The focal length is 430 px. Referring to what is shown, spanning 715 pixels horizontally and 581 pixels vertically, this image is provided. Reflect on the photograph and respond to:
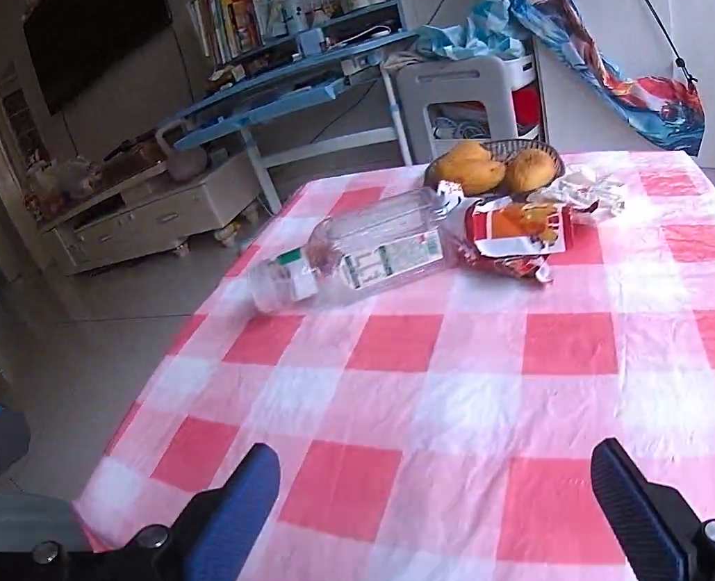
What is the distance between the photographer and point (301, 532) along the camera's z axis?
0.599 feet

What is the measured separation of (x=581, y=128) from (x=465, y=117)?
333 millimetres

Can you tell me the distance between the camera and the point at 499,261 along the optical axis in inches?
11.19

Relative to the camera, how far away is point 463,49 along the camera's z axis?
38.26 inches

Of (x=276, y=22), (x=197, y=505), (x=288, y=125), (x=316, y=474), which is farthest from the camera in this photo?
(x=288, y=125)

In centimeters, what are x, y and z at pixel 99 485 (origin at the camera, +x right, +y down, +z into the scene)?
(-19.6, 13.1, 24.7)

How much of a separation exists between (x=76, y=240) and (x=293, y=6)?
5.517 feet

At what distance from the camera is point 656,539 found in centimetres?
5.6

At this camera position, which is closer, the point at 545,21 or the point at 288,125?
the point at 545,21

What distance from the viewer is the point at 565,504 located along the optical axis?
0.491 ft

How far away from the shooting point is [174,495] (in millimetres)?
223

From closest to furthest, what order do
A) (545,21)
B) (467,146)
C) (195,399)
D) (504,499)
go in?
1. (504,499)
2. (195,399)
3. (467,146)
4. (545,21)

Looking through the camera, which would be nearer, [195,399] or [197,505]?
[197,505]

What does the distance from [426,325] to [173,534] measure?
22.4 cm

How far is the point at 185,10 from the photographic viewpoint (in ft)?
4.62

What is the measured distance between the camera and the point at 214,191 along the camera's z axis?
148.7 centimetres

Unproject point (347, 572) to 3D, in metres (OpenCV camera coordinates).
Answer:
(-0.009, 0.123, 0.159)

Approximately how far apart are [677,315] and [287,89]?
3.545 feet

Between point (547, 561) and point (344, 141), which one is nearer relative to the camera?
point (547, 561)

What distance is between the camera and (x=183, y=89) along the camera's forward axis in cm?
164.1

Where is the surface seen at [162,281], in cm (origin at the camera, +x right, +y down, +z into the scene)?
(-81.0, -5.1, 164.3)

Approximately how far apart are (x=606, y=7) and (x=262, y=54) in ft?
3.76

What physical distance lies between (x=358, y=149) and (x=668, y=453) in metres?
1.53
